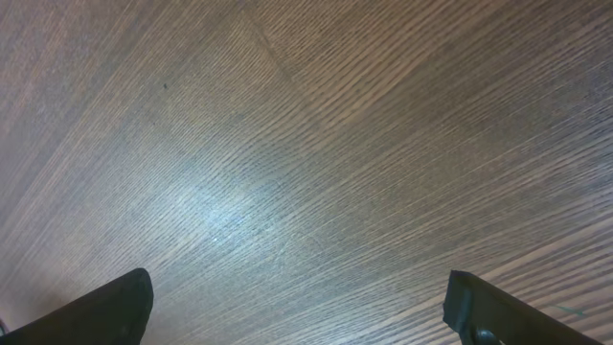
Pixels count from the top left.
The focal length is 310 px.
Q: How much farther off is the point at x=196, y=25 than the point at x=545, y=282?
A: 45mm.
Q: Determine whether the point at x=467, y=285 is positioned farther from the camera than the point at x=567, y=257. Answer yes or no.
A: No.
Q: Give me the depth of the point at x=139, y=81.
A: 241mm.
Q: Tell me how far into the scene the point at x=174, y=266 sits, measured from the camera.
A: 263mm.
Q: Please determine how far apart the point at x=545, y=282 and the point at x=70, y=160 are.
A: 375mm.
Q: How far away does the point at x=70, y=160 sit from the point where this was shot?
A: 284mm.
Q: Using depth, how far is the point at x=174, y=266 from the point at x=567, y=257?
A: 272mm.
